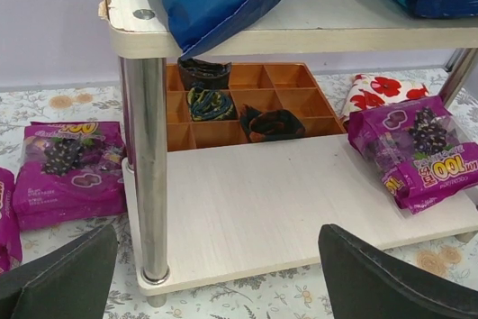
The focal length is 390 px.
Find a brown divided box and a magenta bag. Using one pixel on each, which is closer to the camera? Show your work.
Brown divided box: pixel (270, 86), depth: about 72.4 cm
Magenta bag: pixel (408, 138), depth: about 52.6 cm
Compare the depths: 52.6 < 72.4
Closer: magenta bag
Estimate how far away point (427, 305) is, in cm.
7.2
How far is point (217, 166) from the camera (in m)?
0.532
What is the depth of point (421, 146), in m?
0.518
